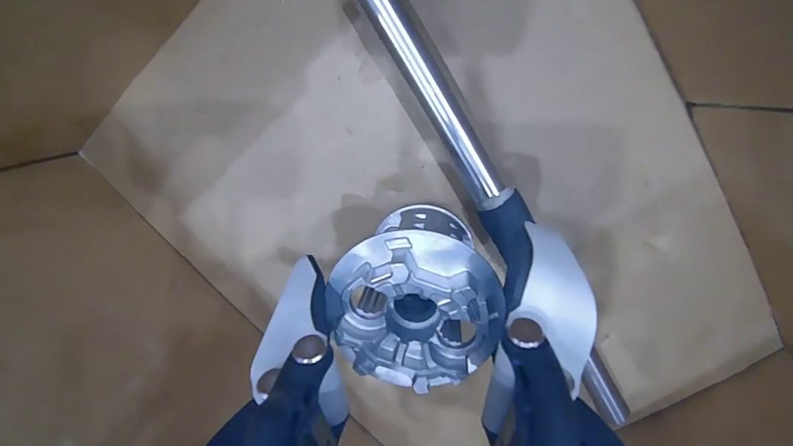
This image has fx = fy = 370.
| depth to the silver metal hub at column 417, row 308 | 12.3 centimeters. |
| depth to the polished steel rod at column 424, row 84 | 13.1 centimeters. |
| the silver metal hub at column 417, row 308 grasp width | 5.4 centimeters. |
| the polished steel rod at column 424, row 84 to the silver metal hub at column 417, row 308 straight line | 7.9 centimeters. |
